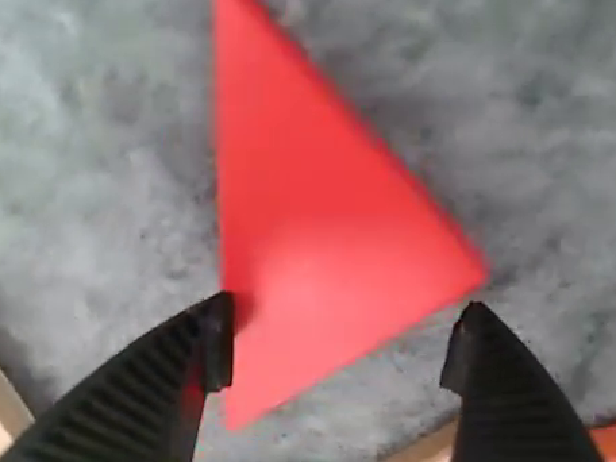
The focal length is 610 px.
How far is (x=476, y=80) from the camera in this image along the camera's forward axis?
10.5 centimetres

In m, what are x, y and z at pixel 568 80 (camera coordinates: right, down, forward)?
(0.043, -0.025, 0.105)

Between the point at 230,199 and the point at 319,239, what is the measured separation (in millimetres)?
19

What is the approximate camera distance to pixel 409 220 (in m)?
0.11

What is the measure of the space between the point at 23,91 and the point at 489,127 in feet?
0.27

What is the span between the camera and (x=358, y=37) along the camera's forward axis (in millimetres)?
100

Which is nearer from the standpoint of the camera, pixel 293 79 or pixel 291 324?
pixel 293 79

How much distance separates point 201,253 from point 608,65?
0.258ft

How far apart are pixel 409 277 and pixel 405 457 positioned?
5.2 centimetres

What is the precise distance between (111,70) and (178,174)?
22mm

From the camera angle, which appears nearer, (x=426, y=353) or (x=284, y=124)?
(x=284, y=124)

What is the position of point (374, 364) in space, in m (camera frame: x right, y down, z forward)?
(0.014, 0.029, 0.136)

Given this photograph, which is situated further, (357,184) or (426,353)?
(426,353)

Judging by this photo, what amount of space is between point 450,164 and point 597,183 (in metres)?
0.03

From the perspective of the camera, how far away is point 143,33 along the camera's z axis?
0.324 feet

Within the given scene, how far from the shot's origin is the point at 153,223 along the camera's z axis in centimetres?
11.7

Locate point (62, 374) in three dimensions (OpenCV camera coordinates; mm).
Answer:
(-55, 32, 137)

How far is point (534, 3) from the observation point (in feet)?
0.32

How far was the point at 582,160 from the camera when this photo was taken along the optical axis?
113 millimetres

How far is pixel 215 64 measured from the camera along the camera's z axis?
0.330 ft

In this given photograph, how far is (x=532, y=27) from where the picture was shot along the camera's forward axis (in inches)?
3.96
